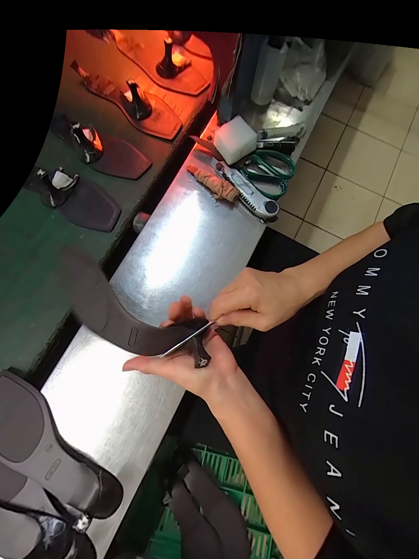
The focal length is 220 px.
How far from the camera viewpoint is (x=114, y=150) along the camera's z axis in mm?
440

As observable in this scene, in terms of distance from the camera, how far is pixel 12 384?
33.1 cm

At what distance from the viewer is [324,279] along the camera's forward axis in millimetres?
284

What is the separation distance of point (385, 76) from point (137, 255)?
220.0 centimetres

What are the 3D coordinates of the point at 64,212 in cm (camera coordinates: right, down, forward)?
(-27.2, -12.5, 40.6)

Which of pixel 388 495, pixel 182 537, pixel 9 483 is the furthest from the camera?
pixel 182 537

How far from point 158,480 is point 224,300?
49.0cm

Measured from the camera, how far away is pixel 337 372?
7.88 inches

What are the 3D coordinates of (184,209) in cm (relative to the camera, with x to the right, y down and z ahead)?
(-4.7, -13.1, 40.2)

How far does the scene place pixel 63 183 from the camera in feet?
1.34

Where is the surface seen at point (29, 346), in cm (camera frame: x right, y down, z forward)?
(-30.0, 11.1, 36.0)

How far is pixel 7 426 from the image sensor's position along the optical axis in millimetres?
315

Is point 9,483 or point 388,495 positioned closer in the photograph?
point 388,495

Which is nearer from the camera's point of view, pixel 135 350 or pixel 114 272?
pixel 135 350

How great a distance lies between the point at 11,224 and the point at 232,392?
0.47m

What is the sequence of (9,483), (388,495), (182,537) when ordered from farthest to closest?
1. (182,537)
2. (9,483)
3. (388,495)

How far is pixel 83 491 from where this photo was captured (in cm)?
29.5

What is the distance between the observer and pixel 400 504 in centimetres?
21.0

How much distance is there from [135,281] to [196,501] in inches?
20.12

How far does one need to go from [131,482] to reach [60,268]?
1.173 feet

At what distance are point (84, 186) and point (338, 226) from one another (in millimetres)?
1642

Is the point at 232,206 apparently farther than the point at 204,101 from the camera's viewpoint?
No

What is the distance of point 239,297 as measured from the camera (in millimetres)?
254
